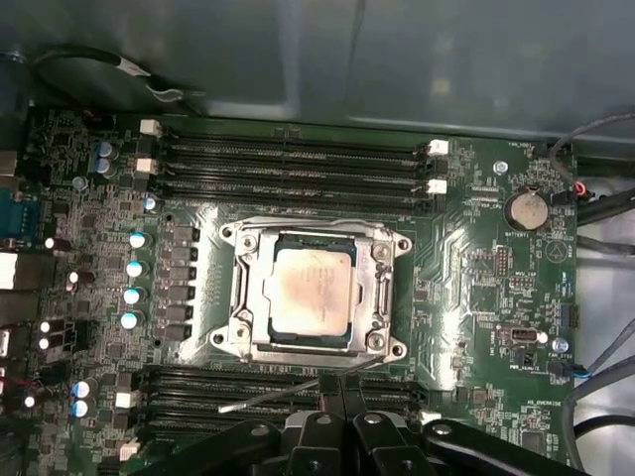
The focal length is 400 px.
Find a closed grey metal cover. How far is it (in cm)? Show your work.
Pixel: (382, 284)
Edges: (306, 365), (313, 219)
Apparent span = sqrt((313 - 306)^2 + (365 - 219)^2) = 146 px
Actual span ≈ 7.6 cm
Depth = focal length * actual span / apparent span = 400 * 7.6 / 146 = 20.8 cm
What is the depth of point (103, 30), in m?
0.15
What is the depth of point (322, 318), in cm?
19.9
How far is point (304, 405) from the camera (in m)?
0.20
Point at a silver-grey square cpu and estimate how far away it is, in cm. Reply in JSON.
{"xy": [312, 288], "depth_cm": 20.0}
